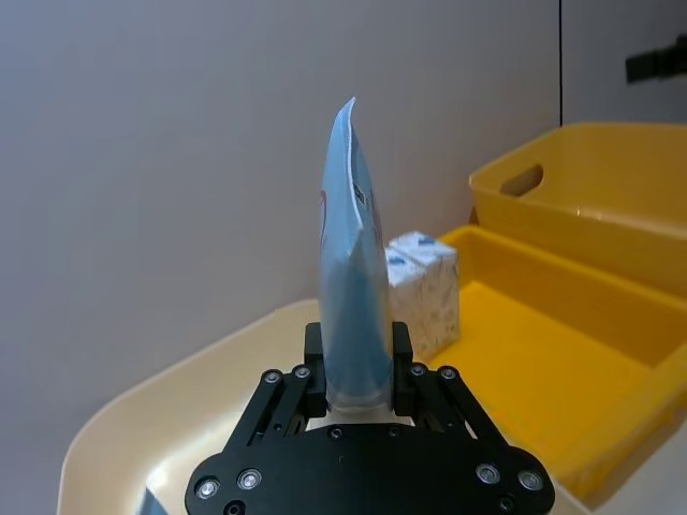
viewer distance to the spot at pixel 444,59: 41 cm.
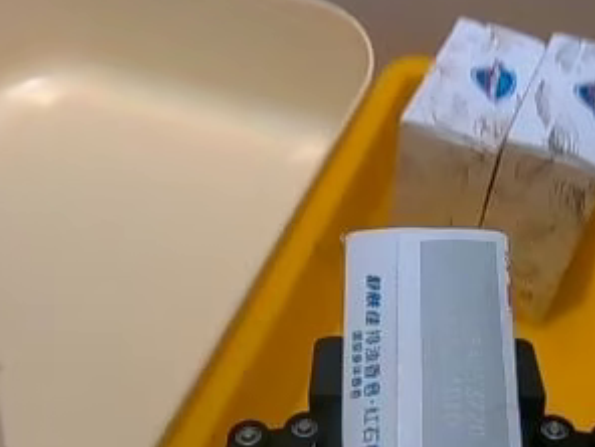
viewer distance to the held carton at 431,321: 15 cm.
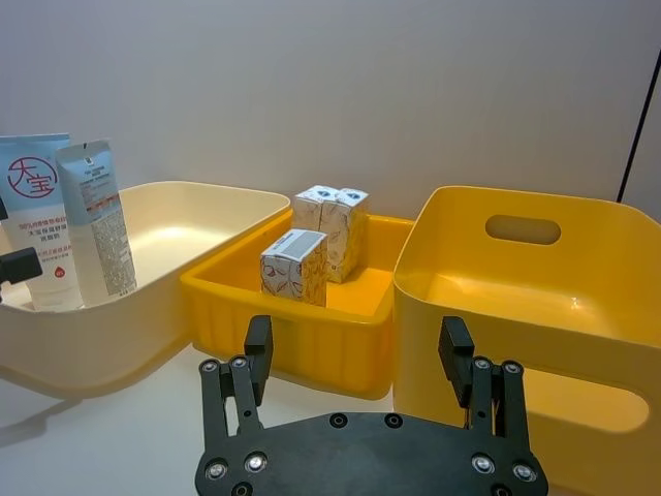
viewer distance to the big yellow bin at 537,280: 47 cm.
